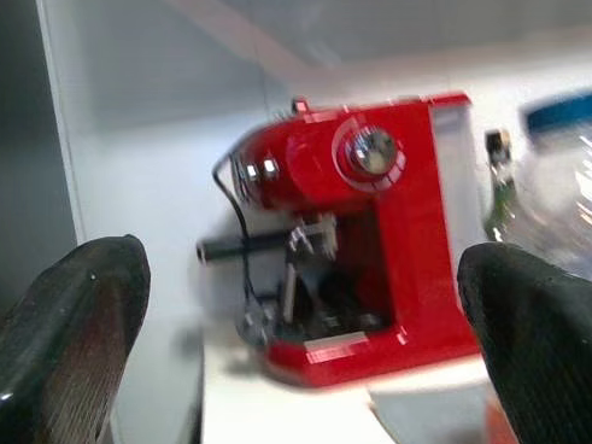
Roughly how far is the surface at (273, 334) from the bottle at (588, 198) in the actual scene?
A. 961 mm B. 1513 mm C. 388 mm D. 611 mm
C

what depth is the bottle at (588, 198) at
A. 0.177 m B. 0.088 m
A

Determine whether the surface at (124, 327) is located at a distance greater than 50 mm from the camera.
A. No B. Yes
B

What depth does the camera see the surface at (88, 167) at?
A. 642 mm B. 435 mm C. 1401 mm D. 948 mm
A

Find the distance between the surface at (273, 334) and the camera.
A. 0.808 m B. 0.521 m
B

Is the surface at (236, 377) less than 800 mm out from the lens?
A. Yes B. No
A

